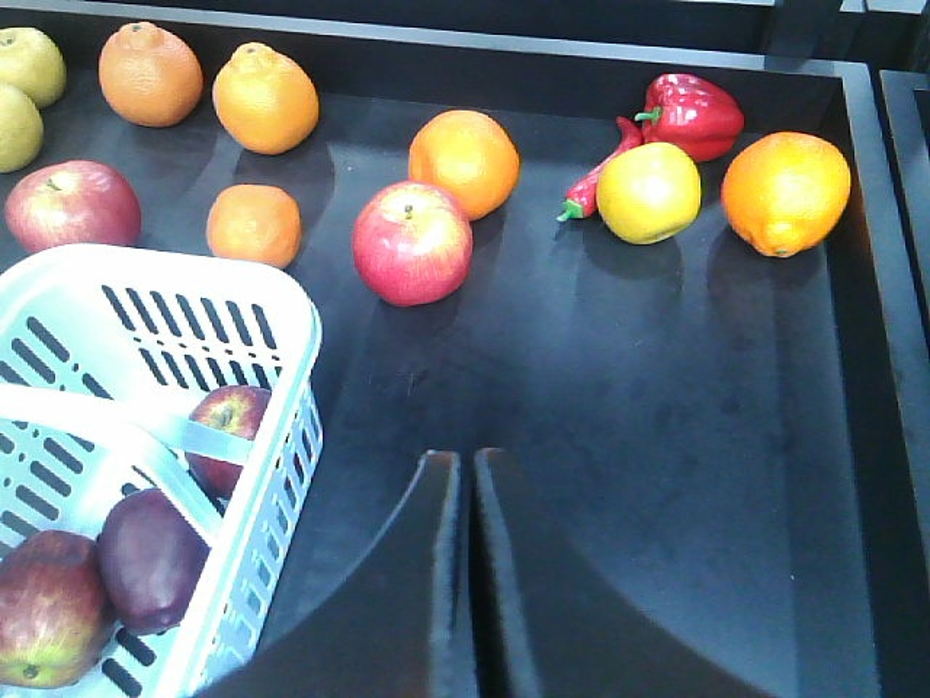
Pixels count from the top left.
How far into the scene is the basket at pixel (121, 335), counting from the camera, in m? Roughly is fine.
Somewhere near 0.48 m.
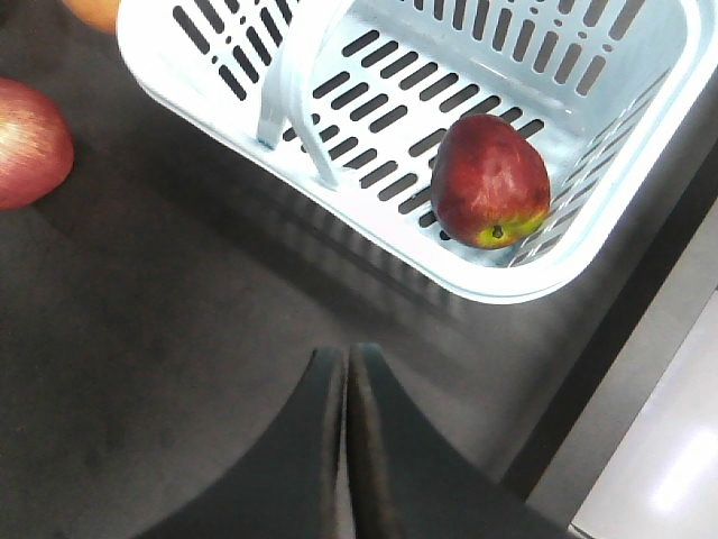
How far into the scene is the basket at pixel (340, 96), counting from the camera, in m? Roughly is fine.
Somewhere near 0.43 m.
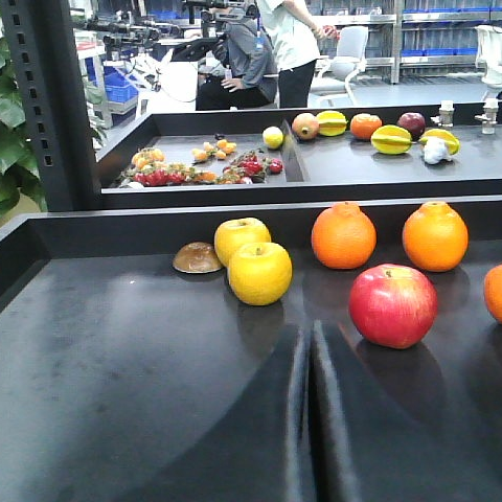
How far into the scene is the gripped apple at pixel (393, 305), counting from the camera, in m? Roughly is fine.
Somewhere near 0.55 m.
